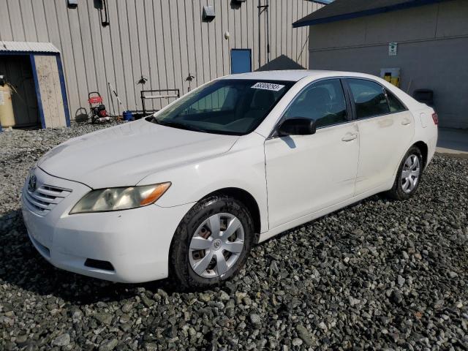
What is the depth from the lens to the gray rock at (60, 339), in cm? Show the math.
Edges: (51, 342), (70, 338)
Physical size parallel to the image plane ≈ 11.6 cm
Size in pixels = √((70 - 51)² + (342 - 338)²) = 19 px
Focal length ≈ 390 px
Distance from the camera = focal length · physical size / size in pixels = 390 · 11.6 / 19 = 238.1 cm
